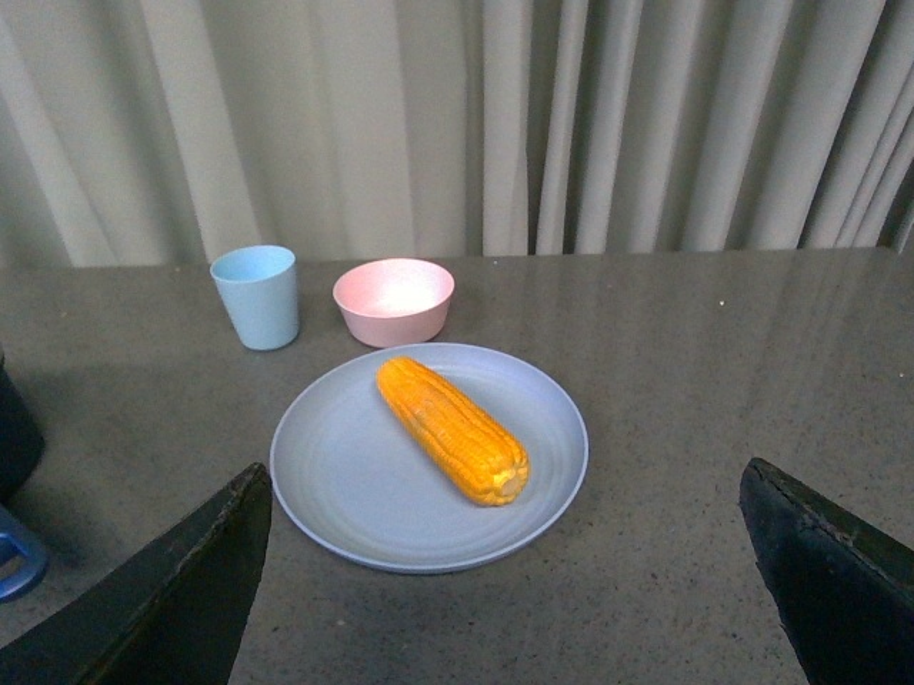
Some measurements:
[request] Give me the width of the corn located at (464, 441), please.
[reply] Maybe 4.8 centimeters.
